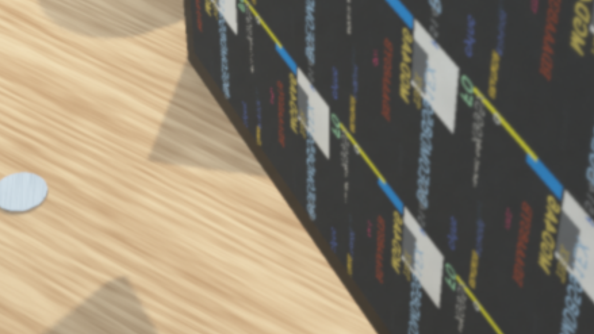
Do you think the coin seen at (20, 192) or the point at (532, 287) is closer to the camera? the point at (532, 287)
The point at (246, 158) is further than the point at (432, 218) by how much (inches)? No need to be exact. The gap is 10 inches.
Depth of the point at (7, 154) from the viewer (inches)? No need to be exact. Roughly 27 inches from the viewpoint.
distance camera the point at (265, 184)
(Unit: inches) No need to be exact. 27 inches, roughly.
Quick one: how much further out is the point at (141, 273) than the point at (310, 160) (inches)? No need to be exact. Estimated 5 inches.
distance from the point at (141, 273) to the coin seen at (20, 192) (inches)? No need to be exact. Roughly 3 inches.
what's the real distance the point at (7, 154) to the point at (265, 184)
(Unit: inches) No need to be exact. approx 5 inches
